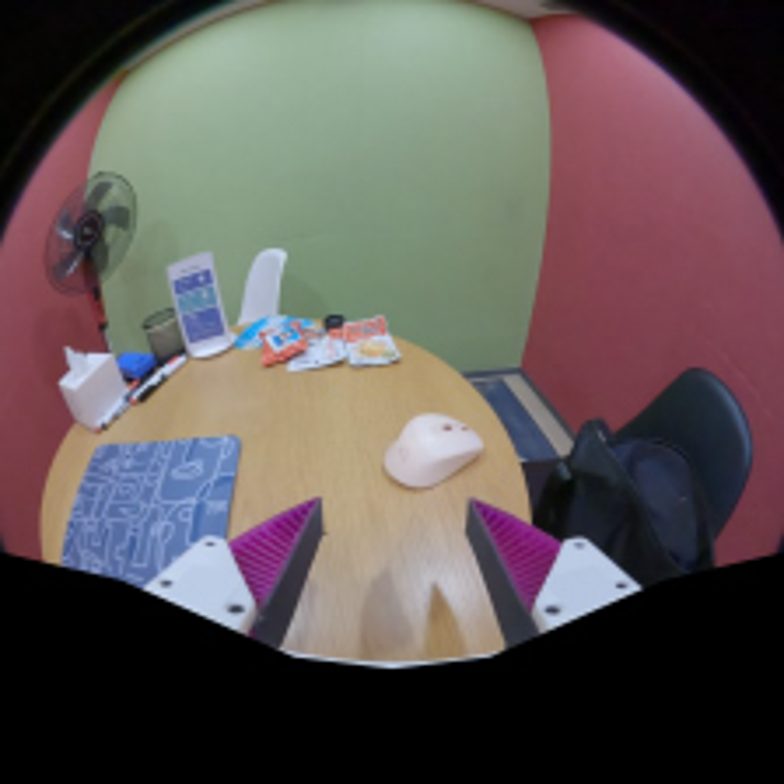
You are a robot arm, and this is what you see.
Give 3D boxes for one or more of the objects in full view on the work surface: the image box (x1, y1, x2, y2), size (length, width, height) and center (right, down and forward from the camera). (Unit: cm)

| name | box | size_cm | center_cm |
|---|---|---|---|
| white computer mouse | [385, 413, 483, 486] | [9.9, 5.8, 4.5] | [4.3, 6.4, 31.7] |

